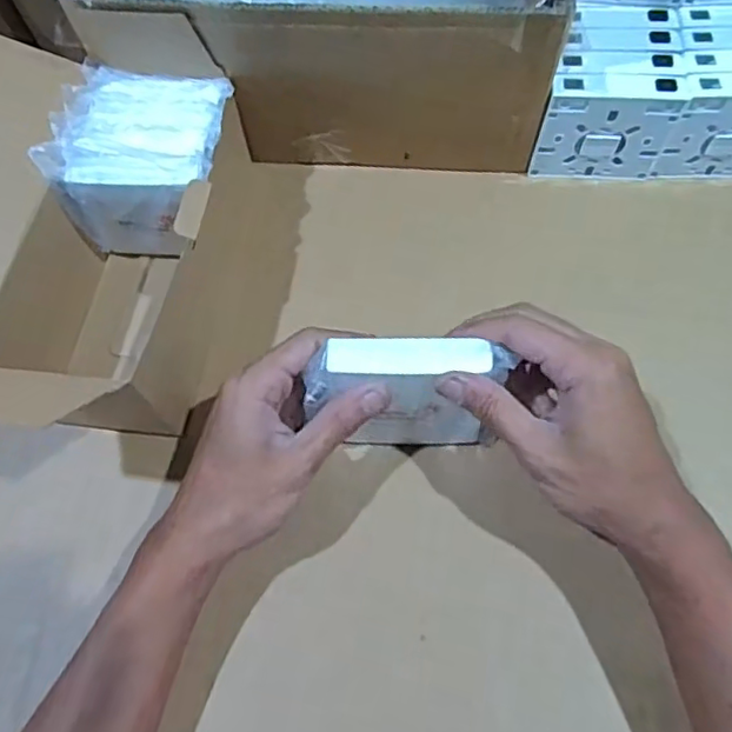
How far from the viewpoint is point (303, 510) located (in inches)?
16.37

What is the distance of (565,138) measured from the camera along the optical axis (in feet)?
1.500

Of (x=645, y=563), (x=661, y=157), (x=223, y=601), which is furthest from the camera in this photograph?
(x=661, y=157)

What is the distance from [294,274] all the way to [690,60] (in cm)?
30.1

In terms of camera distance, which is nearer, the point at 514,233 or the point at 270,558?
the point at 270,558

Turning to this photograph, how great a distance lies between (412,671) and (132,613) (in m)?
0.150

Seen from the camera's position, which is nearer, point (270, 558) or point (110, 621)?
point (110, 621)

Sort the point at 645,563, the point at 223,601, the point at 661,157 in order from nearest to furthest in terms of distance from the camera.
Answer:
the point at 645,563 < the point at 223,601 < the point at 661,157

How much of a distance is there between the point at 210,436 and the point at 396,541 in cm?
12.7

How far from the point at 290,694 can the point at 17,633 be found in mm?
158

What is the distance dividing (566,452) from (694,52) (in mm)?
294

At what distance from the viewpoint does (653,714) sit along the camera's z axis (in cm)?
37.5

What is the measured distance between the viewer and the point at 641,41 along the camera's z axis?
0.433 m

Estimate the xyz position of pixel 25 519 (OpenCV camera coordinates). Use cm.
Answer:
(-20.4, 8.9, 41.5)

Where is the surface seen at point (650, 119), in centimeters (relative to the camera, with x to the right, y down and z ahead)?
(19.0, -16.5, 43.5)

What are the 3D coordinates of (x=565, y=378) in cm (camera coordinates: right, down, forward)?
(9.7, 0.4, 33.4)

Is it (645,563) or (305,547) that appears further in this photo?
(305,547)

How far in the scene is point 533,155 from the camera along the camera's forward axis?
0.481 metres

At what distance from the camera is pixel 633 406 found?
33.7 centimetres

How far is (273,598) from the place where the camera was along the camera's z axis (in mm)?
398

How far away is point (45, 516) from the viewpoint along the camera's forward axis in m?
0.417

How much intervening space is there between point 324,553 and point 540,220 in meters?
0.280

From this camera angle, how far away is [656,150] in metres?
0.464
